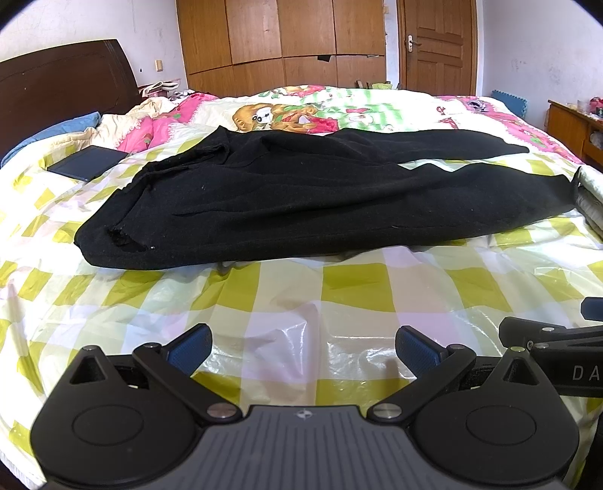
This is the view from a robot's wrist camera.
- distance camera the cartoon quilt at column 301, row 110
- 0.703 m.
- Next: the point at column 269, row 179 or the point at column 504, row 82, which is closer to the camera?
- The point at column 269, row 179.
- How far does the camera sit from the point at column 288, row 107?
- 0.729 m.
